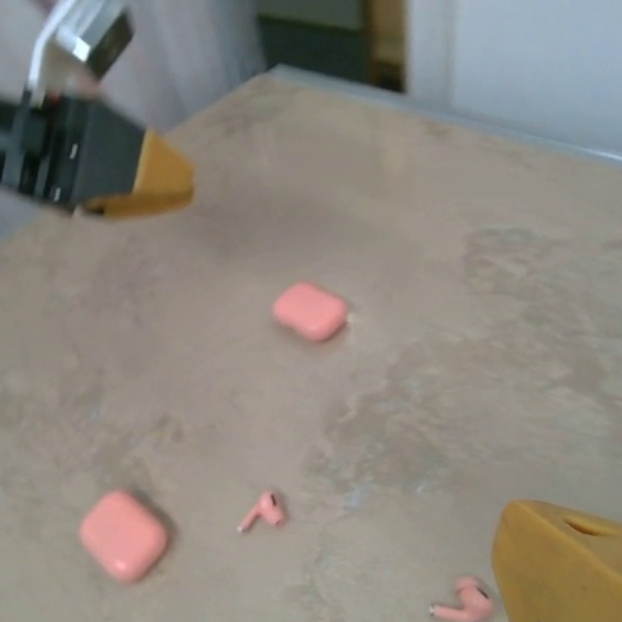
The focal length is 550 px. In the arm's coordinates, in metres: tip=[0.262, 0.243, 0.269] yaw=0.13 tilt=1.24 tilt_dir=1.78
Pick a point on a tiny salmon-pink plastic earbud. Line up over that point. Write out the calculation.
Tiny salmon-pink plastic earbud: pixel (475, 610)
Going straight down, the gripper lands: below the image
Offset right in the image ≈ 0.073 m
Offset up in the image ≈ 0.055 m
Image right, in the arm's axes = (cos(yaw), sin(yaw)) = (cos(0.13), sin(0.13)) = (0.992, 0.130)
Image up, in the arm's axes = (-sin(yaw), cos(yaw)) = (-0.130, 0.992)
Move = offset right × image right + offset up × image up = 0.073 × (0.992, 0.130) + 0.055 × (-0.130, 0.992) = (0.065, 0.064) m
Goal = tip + move = (0.262, 0.243) + (0.065, 0.064) = (0.327, 0.307) m
Length of the move = √(0.065² + 0.064²) = 0.091 m
Already lined up (within 0.02 m)? 0.091 ≥ 0.02, so no
